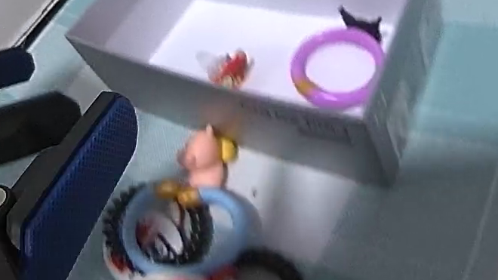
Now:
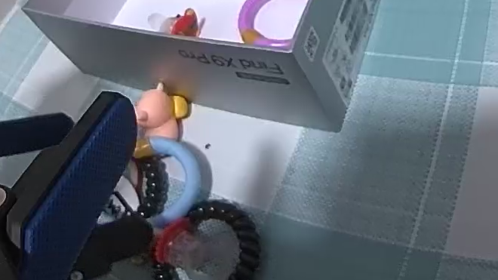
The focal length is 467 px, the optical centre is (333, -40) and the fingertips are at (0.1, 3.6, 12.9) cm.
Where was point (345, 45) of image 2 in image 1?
[405, 105]
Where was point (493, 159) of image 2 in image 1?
out of view
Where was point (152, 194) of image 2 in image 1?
[197, 238]
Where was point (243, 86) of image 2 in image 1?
[299, 138]
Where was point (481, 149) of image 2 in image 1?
out of view
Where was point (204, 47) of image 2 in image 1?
[268, 103]
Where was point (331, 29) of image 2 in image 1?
[395, 90]
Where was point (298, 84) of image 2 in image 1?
[361, 145]
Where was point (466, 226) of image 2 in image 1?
out of view
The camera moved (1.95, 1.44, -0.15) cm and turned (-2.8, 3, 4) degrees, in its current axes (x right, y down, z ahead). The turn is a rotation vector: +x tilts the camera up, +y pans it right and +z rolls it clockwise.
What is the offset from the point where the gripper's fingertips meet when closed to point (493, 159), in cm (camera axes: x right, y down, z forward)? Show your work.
Match in image 1: out of view, so can't triangulate
Depth by eye ~ 16.4 cm
Right of the camera ~ 6.3 cm
Down from the camera ~ 7.8 cm
From the fingertips = (right, down, depth) - fingertips = (6.3, 7.8, 16.4) - (0.1, 3.6, 12.9) = (6.2, 4.2, 3.5) cm
Between the fingers? no
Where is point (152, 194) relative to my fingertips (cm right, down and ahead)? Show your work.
Match in image 1: (197, 238)
Lens distortion: too large to triangulate
Depth by eye ~ 18.3 cm
Right of the camera ~ -8.3 cm
Down from the camera ~ 10.7 cm
From the fingertips = (right, down, depth) - fingertips = (-8.3, 10.7, 18.3) - (0.1, 3.6, 12.9) = (-8.4, 7.1, 5.4) cm
Between the fingers? no
